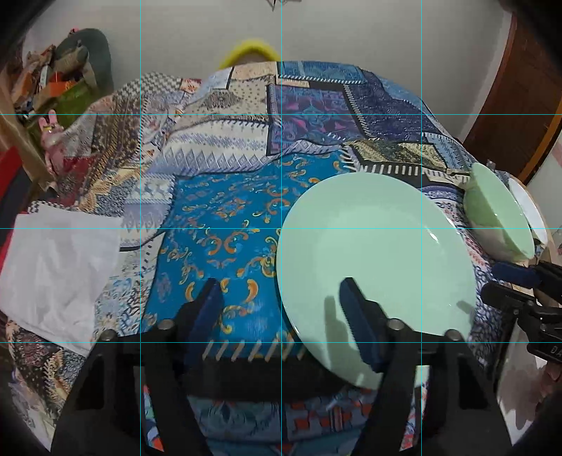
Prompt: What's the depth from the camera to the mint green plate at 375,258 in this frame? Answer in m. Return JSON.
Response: {"answer_m": 0.157}

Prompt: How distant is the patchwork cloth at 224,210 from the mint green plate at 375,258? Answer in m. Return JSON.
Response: {"answer_m": 0.134}

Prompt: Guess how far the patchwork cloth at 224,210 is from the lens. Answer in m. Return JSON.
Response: {"answer_m": 0.187}

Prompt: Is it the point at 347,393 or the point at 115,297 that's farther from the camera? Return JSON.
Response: {"answer": "point at 115,297"}

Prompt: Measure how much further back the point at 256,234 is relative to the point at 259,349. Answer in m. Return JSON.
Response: {"answer_m": 0.046}

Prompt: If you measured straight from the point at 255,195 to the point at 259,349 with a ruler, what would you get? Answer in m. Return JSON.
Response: {"answer_m": 0.128}

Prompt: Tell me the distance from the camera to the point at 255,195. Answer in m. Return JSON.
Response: {"answer_m": 0.191}

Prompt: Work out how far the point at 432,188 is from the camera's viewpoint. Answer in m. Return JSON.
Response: {"answer_m": 0.195}

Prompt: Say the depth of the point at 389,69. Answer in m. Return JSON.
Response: {"answer_m": 1.070}

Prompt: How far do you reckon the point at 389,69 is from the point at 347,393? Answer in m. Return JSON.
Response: {"answer_m": 1.707}

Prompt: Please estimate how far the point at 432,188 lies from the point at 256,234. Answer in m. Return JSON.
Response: {"answer_m": 0.195}

